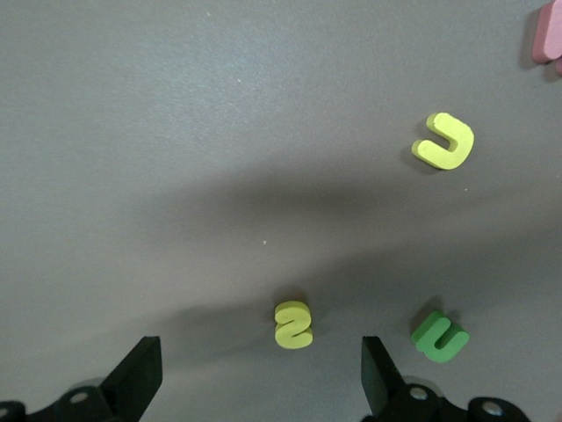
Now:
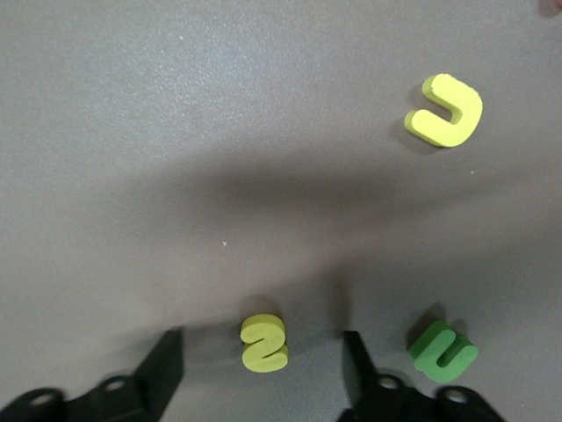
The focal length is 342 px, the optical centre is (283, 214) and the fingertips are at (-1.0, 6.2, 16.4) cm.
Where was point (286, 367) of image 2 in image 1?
[311, 345]
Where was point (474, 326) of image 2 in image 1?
[467, 316]
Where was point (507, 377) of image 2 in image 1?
[494, 360]
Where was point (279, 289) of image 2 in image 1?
[307, 281]
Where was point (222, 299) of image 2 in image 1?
[260, 287]
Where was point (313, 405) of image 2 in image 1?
[331, 379]
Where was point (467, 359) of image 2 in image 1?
[460, 342]
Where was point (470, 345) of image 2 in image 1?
[462, 331]
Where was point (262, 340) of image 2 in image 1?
[292, 322]
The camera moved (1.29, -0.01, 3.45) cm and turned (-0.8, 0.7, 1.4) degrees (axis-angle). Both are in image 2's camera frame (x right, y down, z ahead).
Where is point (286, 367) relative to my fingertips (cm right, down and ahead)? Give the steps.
Match in image 1: (311, 345)
Lens distortion: small
Corrected for the turn = (311, 345) rotated by (0.8, -0.7, -1.4) degrees = (310, 339)
Parallax in y = 339 − 367 = -28 px
Pixels from centre = 339 − 214 = 125 px
Depth = (focal length × move down − pixels from centre × move ahead) ÷ parallax = (342 × (-0.01) − 125 × 3.45) ÷ (-28) = (-3.42 − 431.25) ÷ (-28) = -434.67 ÷ (-28) = 15.5 cm
Right of the camera = (x − centre x) × depth ÷ focal length = (286 − 283) × 15.5 ÷ 342 = 0.1 cm
Down from the camera = (y − centre y) × depth ÷ focal length = (367 − 214) × 15.5 ÷ 342 = 6.9 cm
From the fingertips = (right, down, depth) − fingertips = (0.1, 6.9, 15.5) − (-1.0, 6.2, 16.4) = (1.1, 0.7, -0.9) cm
Between the fingers? yes
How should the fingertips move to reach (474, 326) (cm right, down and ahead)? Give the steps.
Match in image 1: (467, 316)
Lens distortion: small
Corrected for the turn = (467, 316) rotated by (0.8, -0.7, -1.4) degrees = (463, 306)
Parallax in y = 306 − 326 = -20 px
Pixels from centre = 306 − 214 = 92 px
Depth = (focal length × move down − pixels from centre × move ahead) ÷ parallax = (342 × (-0.01) − 92 × 3.45) ÷ (-20) = (-3.42 − 317.4) ÷ (-20) = -320.82 ÷ (-20) = 16.0 cm
Right of the camera = (x − centre x) × depth ÷ focal length = (474 − 283) × 16.0 ÷ 342 = 8.9 cm
Down from the camera = (y − centre y) × depth ÷ focal length = (326 − 214) × 16.0 ÷ 342 = 5.2 cm
From the fingertips = (right, down, depth) − fingertips = (8.9, 5.2, 16.0) − (-1.0, 6.2, 16.4) = (9.9, -1.0, -0.4) cm
Between the fingers? no
